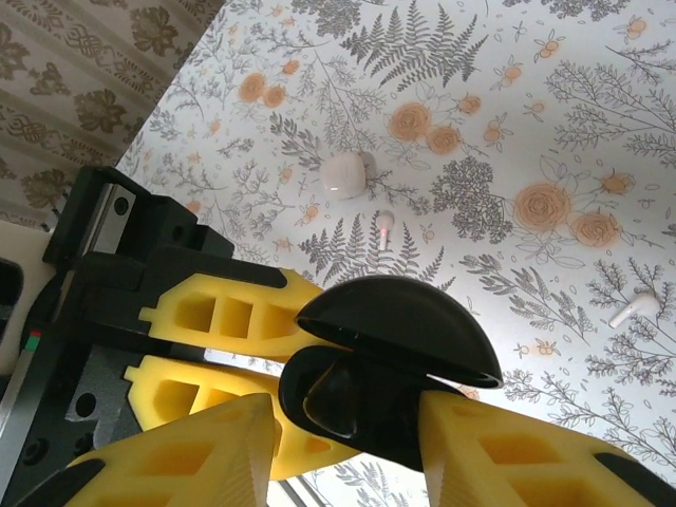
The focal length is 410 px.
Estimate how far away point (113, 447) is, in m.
0.067
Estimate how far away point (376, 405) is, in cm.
9.4
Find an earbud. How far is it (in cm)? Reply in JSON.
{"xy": [646, 305], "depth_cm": 28.5}
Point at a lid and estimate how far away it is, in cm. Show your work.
Pixel: (397, 319)
Edge pixels: (319, 295), (495, 353)
Apparent span = √((495 − 319)² + (353 − 295)²) = 185 px
Actual span ≈ 3.9 cm
Depth = focal length × actual span ÷ apparent span = 410 × 3.9 ÷ 185 = 8.6 cm
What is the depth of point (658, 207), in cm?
29.5
